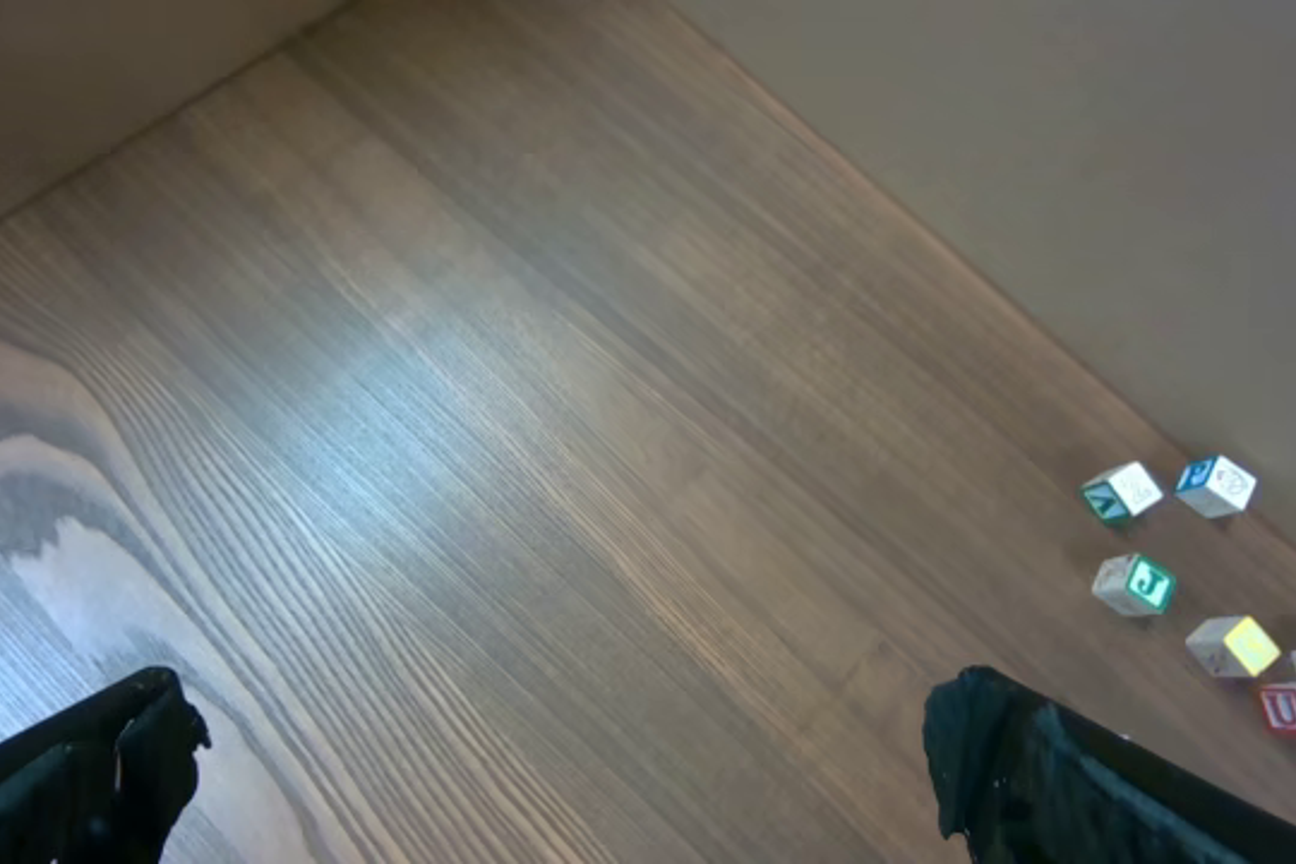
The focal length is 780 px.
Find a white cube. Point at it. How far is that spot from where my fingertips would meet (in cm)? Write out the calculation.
Where the fingertips would meet: pixel (564, 710), depth ≈ 9.5 cm
White cube: pixel (1213, 488), depth ≈ 55.2 cm
Ahead = object depth − fingertip depth = 55.2 − 9.5 = 45.7 cm
Right of the fingertips ≈ 46.0 cm
Down from the fingertips ≈ 0.5 cm
Total distance = √(ahead² + right² + down²) = √(45.7² + 46.0² + 0.5²) = 64.8 cm
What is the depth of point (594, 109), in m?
0.639
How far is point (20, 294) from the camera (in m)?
0.536
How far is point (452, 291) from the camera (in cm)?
57.1
